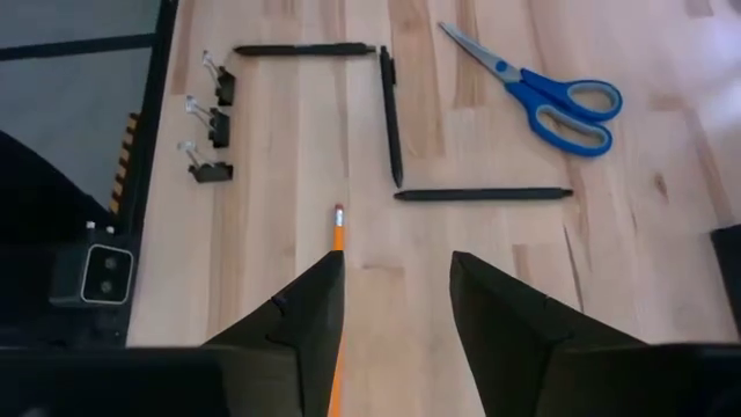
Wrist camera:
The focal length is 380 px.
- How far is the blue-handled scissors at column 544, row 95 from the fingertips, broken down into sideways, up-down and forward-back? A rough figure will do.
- Move the gripper 145mm right, 30mm up and 250mm forward.
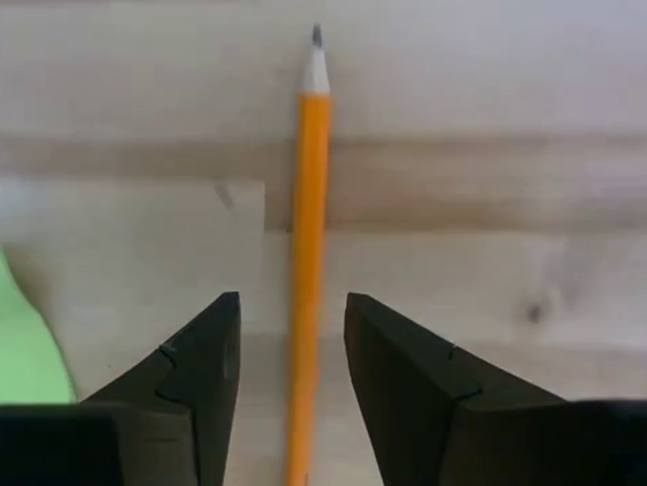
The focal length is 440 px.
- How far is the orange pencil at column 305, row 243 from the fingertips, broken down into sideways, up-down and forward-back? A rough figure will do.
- Move the gripper 2mm right, 12mm up and 18mm forward.
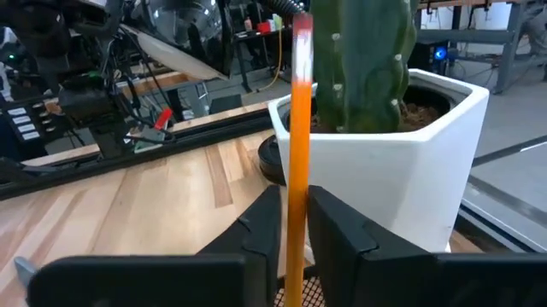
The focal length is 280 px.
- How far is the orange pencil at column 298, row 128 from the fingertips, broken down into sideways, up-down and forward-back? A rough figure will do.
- Move the gripper 1mm left, 29mm up and 2mm back.
